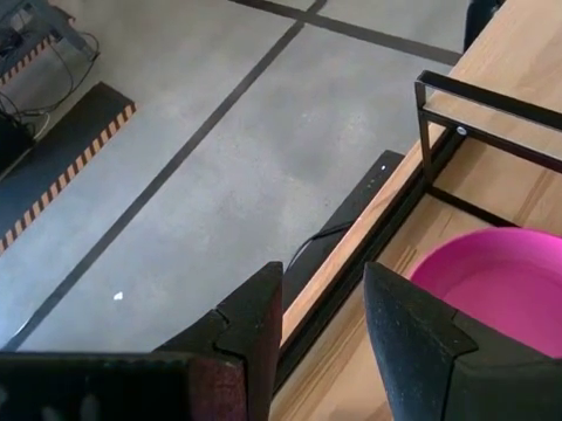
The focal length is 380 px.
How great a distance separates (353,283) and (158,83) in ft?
7.10

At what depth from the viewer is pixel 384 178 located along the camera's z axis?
83.1 centimetres

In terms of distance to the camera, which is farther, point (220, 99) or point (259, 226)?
point (220, 99)

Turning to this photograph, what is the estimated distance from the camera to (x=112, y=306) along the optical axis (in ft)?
5.33

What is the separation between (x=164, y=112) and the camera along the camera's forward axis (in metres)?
2.09

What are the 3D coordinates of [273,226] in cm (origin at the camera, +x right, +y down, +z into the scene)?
(-2.9, 6.4, 152.0)

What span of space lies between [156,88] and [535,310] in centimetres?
226.2

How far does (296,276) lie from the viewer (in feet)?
2.63

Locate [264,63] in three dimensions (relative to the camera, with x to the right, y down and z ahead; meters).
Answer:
(-0.088, -0.767, 1.988)

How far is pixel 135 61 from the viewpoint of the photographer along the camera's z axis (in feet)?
7.99

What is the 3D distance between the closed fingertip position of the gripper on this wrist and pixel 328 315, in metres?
0.29

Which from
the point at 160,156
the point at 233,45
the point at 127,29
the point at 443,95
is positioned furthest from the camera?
the point at 127,29

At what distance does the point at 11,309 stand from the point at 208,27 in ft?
6.12

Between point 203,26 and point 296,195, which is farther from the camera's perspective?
point 203,26

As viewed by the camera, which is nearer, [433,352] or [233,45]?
[433,352]

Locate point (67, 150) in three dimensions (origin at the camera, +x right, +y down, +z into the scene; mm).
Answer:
(-1243, -351, 2239)

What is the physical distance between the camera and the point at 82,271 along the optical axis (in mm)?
1777

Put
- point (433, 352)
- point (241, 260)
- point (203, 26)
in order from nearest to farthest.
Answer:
1. point (433, 352)
2. point (241, 260)
3. point (203, 26)

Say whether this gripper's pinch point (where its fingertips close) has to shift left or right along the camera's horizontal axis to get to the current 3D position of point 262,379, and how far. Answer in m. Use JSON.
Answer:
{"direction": "left", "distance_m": 0.017}

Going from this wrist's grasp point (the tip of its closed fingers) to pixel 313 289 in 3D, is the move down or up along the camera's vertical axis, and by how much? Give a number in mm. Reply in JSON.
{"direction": "down", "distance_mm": 63}

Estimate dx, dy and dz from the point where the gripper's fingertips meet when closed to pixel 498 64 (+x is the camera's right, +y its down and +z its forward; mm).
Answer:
(150, -130, 171)

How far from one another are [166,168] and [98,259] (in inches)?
20.70

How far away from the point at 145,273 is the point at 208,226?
0.34 metres

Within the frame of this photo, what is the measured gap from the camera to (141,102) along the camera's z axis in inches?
86.98

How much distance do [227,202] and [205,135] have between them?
445 millimetres

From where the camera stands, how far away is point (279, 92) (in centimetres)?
184.9

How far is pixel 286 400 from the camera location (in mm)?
367
